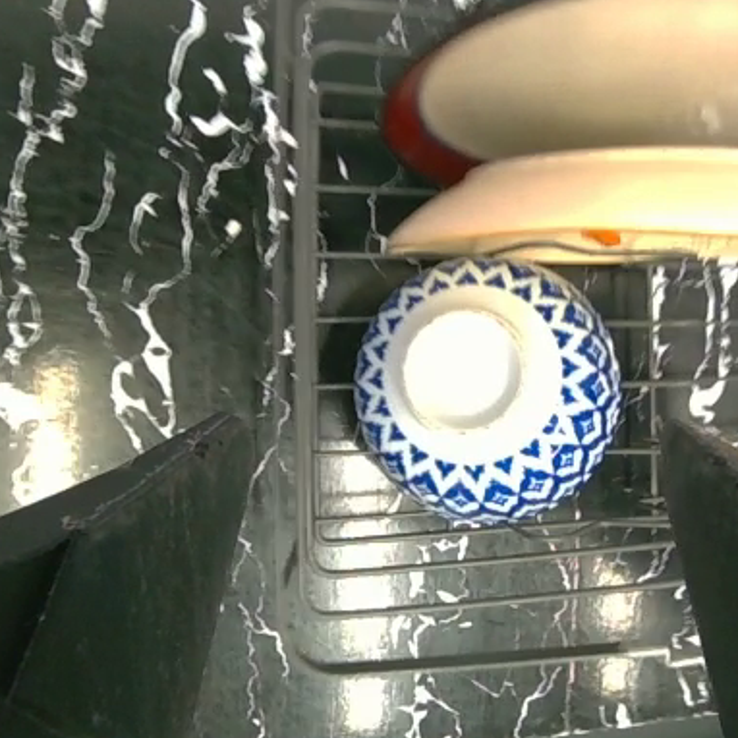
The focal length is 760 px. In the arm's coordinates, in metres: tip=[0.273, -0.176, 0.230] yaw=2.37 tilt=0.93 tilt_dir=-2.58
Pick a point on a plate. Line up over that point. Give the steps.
Plate: pixel (584, 207)
Spot straight below the gripper: (326, 391)
Gap right in the picture ≈ 0.046 m
Gap up in the picture ≈ 0.057 m
Picture right, in the arm's axes = (cos(yaw), sin(yaw)) = (cos(2.37), sin(2.37)) = (-0.717, 0.697)
Picture up, in the arm's axes = (-sin(yaw), cos(yaw)) = (-0.697, -0.717)
Move = gap right × picture right + gap up × picture up = 0.046 × (-0.717, 0.697) + 0.057 × (-0.697, -0.717) = (-0.073, -0.009) m
Target = tip + move = (0.273, -0.176) + (-0.073, -0.009) = (0.200, -0.185) m
Distance to move = √((-0.073)² + (-0.009)²) = 0.074 m
Lined up before moving (within 0.02 m)? 0.074 ≥ 0.02, so no
